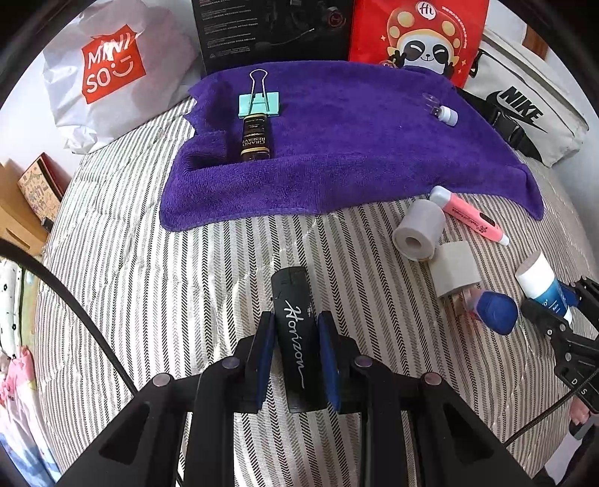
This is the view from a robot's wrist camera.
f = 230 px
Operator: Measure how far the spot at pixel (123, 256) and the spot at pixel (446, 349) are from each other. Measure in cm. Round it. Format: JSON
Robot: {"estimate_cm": 24}
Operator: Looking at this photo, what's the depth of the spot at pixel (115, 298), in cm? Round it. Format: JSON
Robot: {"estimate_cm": 13}
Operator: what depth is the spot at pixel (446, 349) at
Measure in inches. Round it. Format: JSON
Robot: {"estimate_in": 5}
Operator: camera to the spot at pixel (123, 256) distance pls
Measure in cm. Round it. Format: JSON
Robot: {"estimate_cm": 15}
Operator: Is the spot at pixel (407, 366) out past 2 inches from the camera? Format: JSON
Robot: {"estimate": true}
